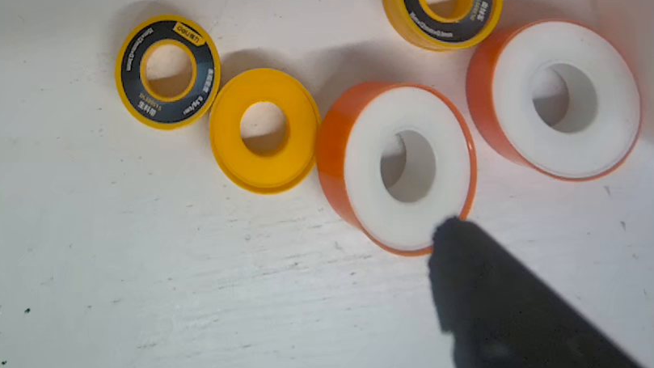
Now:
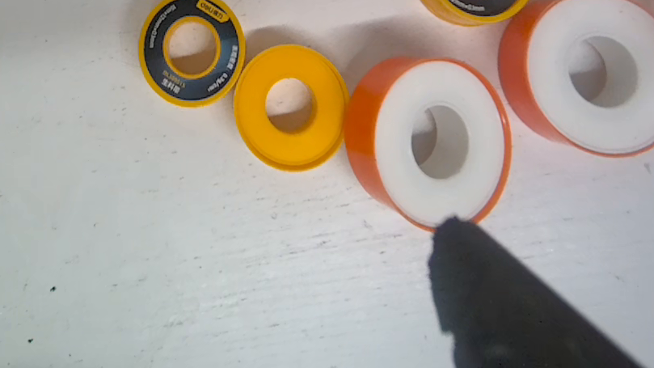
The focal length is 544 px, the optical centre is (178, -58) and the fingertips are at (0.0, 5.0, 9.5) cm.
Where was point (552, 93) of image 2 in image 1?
[516, 118]
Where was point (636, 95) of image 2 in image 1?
[596, 120]
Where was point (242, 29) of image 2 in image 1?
[218, 52]
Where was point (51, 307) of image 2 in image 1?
[25, 329]
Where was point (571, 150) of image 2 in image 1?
[534, 173]
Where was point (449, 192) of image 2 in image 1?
[416, 215]
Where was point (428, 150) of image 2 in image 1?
[397, 174]
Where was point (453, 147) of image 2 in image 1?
[421, 171]
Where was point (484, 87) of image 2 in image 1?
[451, 112]
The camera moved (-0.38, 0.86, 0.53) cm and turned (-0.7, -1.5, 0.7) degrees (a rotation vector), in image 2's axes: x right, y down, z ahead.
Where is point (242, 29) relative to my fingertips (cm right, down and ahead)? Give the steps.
In image 1: (218, 52)
Lens distortion: small, but non-square pixels can throw off triangulation
Depth by eye ~ 27.1 cm
Right of the camera ~ 3.2 cm
Down from the camera ~ 4.1 cm
From the fingertips = (right, down, depth) - fingertips = (3.2, 4.1, 27.1) - (0.0, 5.0, 9.5) = (3.2, -0.9, 17.6) cm
Would the fingertips close on that exact spot? no
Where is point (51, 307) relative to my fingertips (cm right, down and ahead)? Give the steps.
In image 1: (25, 329)
Lens distortion: small, but non-square pixels can throw off triangulation
Depth by eye ~ 27.1 cm
Right of the camera ~ -6.3 cm
Down from the camera ~ 17.0 cm
From the fingertips = (right, down, depth) - fingertips = (-6.3, 17.0, 27.1) - (0.0, 5.0, 9.5) = (-6.3, 12.0, 17.6) cm
Would the fingertips close on that exact spot? no
